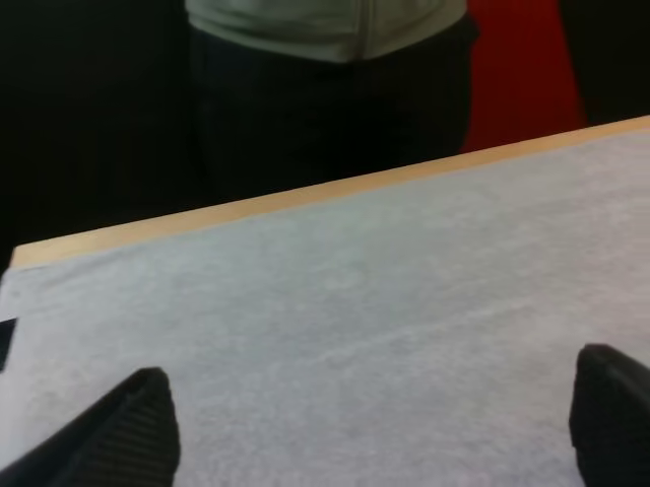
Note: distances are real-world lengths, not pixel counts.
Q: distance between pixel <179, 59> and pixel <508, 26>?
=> approximately 524 millimeters
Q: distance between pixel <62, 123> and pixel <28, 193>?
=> approximately 144 millimeters
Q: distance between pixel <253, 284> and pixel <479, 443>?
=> approximately 261 millimeters
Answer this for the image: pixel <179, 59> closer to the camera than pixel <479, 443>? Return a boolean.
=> false
